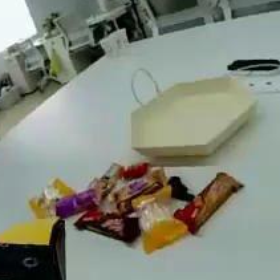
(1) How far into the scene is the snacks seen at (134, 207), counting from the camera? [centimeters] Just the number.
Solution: 32.9
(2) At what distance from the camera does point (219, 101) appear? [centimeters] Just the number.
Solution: 46.8
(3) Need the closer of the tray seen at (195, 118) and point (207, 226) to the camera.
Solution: point (207, 226)
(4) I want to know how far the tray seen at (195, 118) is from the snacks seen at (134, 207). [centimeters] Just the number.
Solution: 19.7
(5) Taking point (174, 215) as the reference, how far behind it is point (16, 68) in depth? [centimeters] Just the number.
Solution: 413.9
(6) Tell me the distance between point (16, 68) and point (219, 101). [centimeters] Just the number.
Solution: 471.2
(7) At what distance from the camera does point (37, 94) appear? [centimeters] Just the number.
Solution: 435.6
